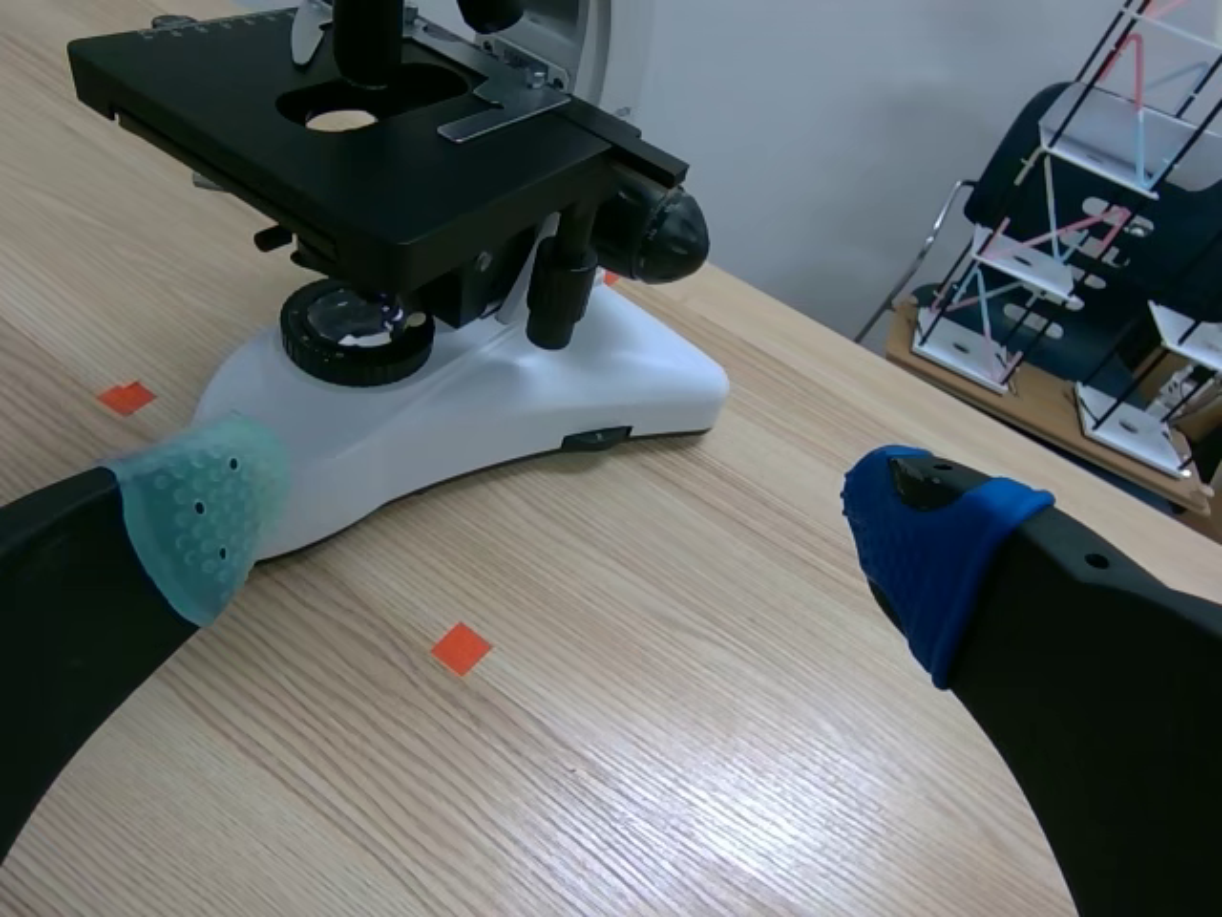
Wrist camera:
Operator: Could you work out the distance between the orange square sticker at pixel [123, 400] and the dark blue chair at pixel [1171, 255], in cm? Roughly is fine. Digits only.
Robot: 137
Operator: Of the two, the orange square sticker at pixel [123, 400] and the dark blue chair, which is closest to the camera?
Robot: orange square sticker
